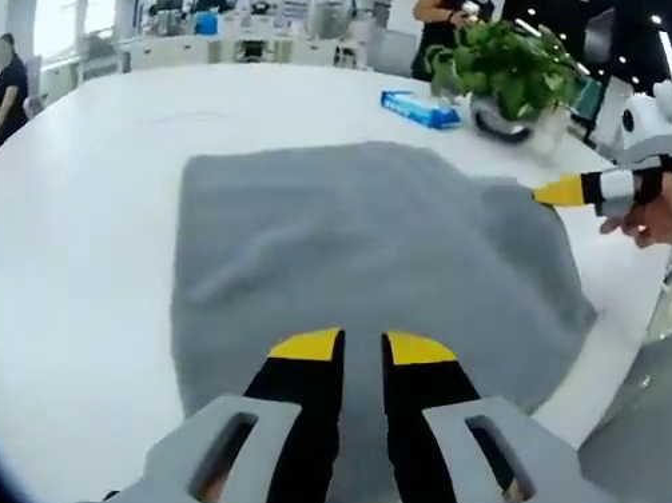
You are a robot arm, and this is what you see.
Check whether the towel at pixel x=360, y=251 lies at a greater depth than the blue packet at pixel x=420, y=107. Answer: no
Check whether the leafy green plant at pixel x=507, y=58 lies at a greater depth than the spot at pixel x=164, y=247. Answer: yes
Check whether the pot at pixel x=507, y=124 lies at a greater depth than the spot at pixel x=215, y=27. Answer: no
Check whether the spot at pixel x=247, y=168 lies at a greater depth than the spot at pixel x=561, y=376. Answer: yes
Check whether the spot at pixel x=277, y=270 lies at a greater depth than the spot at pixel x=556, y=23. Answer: no
